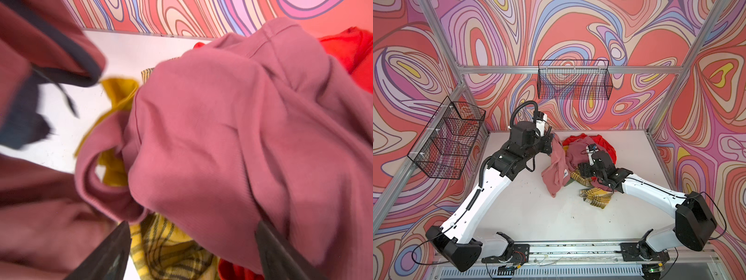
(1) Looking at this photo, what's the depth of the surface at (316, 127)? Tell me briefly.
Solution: The z-distance from the camera to the surface at (316, 127) is 102 mm.
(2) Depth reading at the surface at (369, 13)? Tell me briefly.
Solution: From the lens, the surface at (369, 13) is about 287 mm away.
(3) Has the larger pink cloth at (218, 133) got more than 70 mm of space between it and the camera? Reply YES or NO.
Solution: YES.
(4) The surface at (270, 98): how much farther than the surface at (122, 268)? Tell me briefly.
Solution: Relative to the surface at (122, 268), the surface at (270, 98) is further back by 31 mm.
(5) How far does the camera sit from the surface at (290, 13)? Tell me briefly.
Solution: The range from the camera to the surface at (290, 13) is 333 mm.
